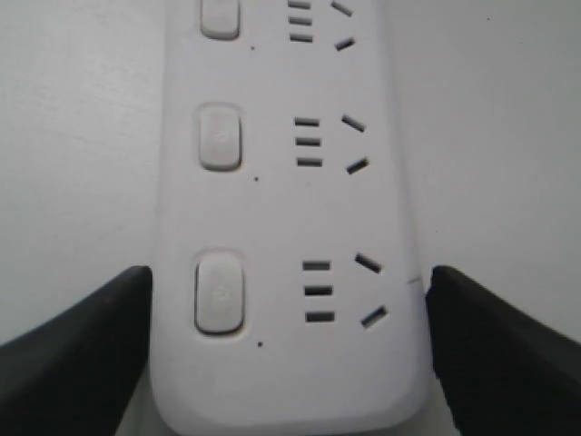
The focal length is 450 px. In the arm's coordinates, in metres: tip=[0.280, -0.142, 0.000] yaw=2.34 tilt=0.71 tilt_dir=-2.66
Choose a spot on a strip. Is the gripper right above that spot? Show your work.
Strip: pixel (281, 209)
Spot straight below the gripper: (295, 316)
Gap right in the picture: about -0.006 m
Gap up in the picture: about 0.027 m
Picture right, in the arm's axes = (cos(yaw), sin(yaw)) = (cos(2.34), sin(2.34)) = (-0.696, 0.718)
Picture up, in the arm's axes = (-sin(yaw), cos(yaw)) = (-0.718, -0.696)
Move = gap right * picture right + gap up * picture up = -0.006 * (-0.696, 0.718) + 0.027 * (-0.718, -0.696) = (-0.015, -0.023) m
Goal = tip + move = (0.280, -0.142) + (-0.015, -0.023) = (0.265, -0.165) m
Distance to move = sqrt((-0.015)^2 + (-0.023)^2) = 0.027 m
Lined up (within 0.02 m)? 0.027 >= 0.02, so no
